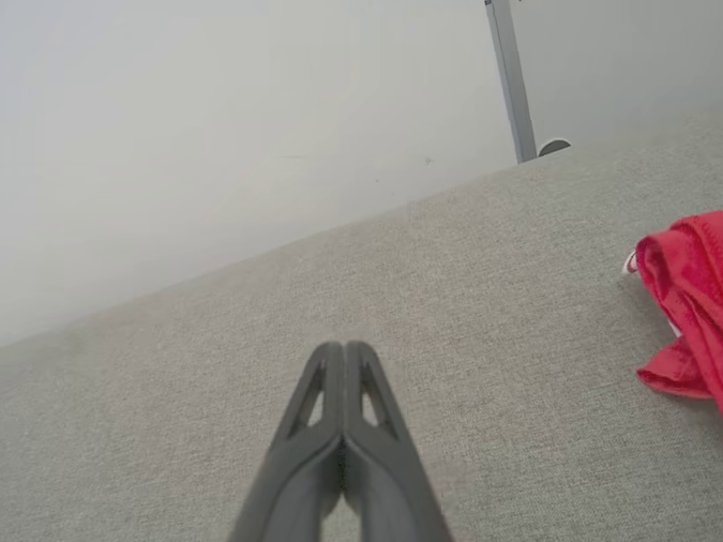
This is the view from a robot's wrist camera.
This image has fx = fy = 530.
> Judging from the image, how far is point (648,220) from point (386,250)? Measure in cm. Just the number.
16.7
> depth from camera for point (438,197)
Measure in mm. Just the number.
446
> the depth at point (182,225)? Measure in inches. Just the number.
26.6
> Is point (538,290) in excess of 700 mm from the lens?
no
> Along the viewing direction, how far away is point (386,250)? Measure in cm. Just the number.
39.0
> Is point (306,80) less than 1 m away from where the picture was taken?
yes
